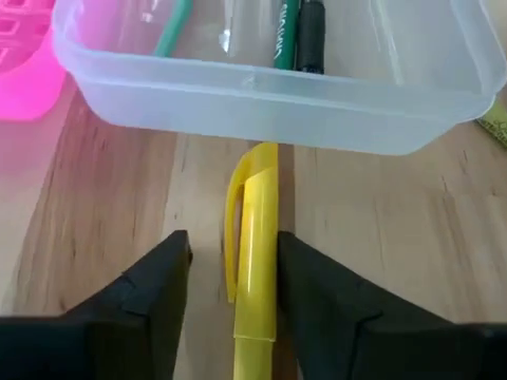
teleop check: sideways distance from claw to the yellow pen seen at <255, 263>?
Right: 3 mm.
